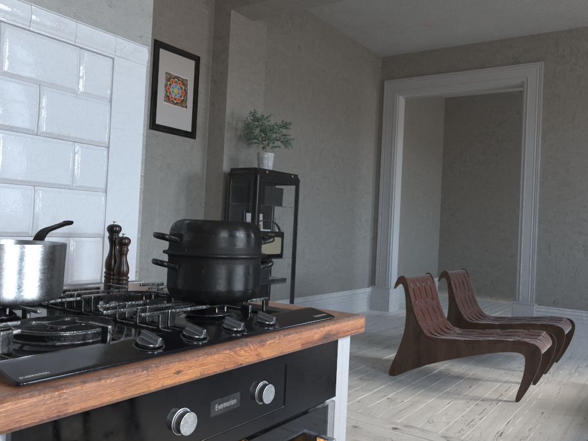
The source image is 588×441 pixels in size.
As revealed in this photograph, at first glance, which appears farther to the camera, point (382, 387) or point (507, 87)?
point (507, 87)

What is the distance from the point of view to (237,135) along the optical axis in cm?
453

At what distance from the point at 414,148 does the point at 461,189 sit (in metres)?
1.31

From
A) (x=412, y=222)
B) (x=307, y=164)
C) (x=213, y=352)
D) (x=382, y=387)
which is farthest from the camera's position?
(x=412, y=222)

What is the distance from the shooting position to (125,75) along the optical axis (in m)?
1.49

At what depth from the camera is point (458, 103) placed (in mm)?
8752

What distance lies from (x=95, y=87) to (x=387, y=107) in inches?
230

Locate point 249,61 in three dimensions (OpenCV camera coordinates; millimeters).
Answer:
(-383, -1358, 4613)

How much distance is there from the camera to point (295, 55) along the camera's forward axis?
5.49 m

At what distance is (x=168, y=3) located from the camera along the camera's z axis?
13.6 ft

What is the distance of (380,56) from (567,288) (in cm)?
365

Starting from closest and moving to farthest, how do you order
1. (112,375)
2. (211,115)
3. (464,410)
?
(112,375) → (464,410) → (211,115)

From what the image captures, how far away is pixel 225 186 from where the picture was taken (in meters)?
4.44

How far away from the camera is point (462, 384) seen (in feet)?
11.9

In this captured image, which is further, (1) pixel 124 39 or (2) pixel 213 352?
(1) pixel 124 39

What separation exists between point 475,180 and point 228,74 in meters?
5.41

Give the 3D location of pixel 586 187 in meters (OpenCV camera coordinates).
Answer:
(3.08, -0.35, 5.51)

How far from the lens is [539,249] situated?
577 centimetres

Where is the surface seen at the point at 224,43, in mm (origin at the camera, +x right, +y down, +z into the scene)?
(-568, -1458, 4452)

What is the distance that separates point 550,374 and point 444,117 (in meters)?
5.72

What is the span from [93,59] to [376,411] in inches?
95.5

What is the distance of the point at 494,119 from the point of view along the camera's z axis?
27.6ft

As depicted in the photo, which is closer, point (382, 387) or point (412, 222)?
point (382, 387)
